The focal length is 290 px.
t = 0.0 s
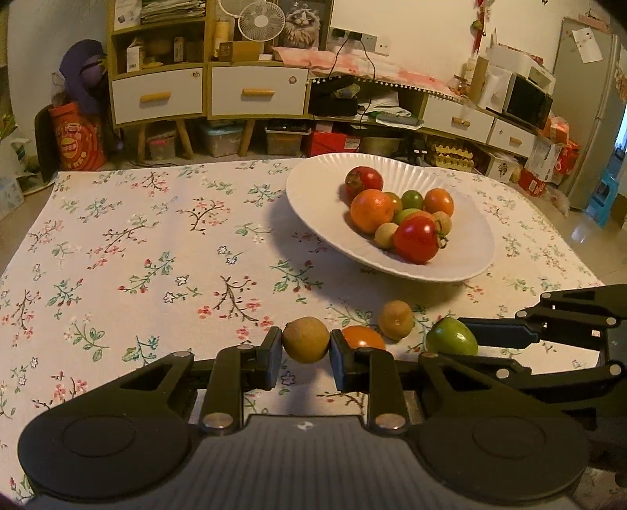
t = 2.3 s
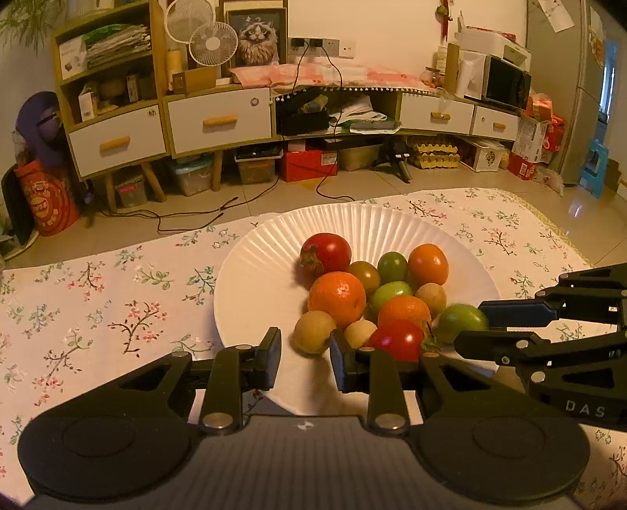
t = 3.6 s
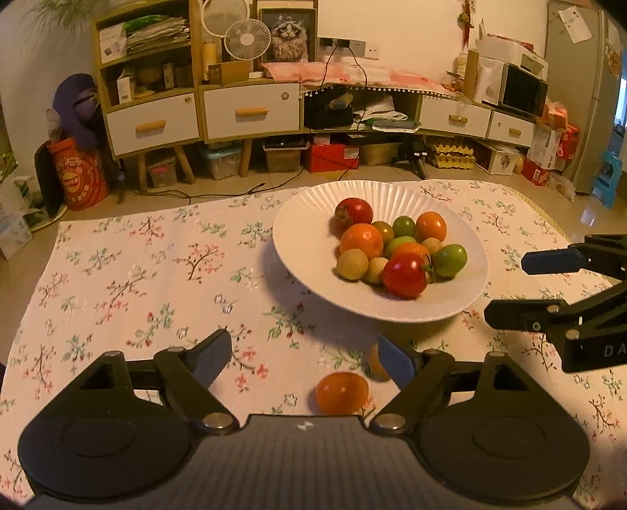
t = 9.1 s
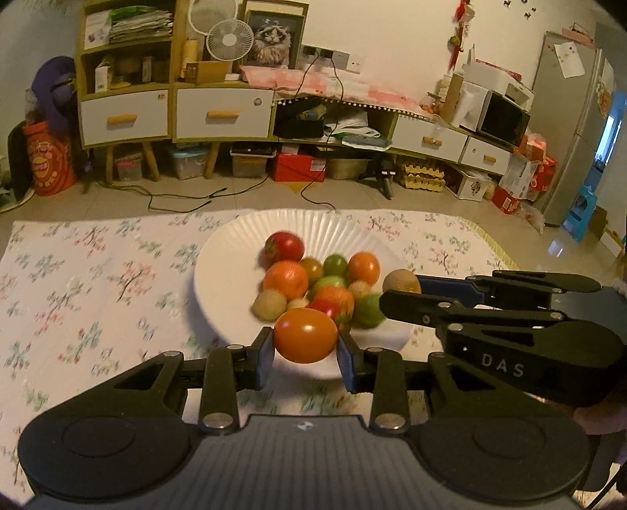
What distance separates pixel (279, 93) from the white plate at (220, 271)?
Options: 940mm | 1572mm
940mm
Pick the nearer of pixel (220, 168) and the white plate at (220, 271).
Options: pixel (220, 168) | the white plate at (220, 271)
the white plate at (220, 271)
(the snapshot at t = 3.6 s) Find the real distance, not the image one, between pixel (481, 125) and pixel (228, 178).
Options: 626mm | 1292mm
1292mm
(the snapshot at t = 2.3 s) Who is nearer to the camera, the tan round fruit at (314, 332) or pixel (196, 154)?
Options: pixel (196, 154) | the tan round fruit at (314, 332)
the tan round fruit at (314, 332)
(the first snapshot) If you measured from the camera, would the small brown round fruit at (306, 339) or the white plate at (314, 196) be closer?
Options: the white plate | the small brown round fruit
the small brown round fruit
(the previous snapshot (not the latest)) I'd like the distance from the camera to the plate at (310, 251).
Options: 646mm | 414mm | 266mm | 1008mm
266mm
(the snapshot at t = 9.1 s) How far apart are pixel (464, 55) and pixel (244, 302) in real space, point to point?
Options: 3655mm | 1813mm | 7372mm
1813mm
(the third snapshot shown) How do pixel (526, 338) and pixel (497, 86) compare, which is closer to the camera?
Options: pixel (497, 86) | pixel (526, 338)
pixel (526, 338)
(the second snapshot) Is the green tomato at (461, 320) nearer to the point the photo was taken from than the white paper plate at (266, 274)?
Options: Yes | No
Yes
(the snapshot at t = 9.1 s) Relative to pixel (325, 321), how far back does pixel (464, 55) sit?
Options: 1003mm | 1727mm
1003mm
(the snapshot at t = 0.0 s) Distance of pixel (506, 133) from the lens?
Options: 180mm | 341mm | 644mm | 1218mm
1218mm
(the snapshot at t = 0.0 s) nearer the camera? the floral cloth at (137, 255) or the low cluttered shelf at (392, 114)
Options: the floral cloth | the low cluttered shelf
the floral cloth
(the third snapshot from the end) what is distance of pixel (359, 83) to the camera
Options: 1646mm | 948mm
948mm
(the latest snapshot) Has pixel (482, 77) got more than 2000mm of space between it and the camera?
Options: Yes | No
No
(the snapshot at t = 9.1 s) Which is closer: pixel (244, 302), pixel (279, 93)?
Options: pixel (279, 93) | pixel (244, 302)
pixel (244, 302)
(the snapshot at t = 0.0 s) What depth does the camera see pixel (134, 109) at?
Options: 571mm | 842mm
842mm
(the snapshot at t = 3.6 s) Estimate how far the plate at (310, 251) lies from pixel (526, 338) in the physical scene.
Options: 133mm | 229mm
229mm
